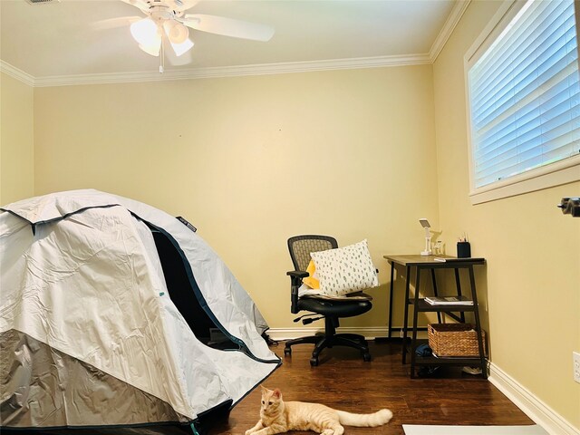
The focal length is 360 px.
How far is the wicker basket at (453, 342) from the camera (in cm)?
225.6
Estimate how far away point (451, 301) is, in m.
2.293
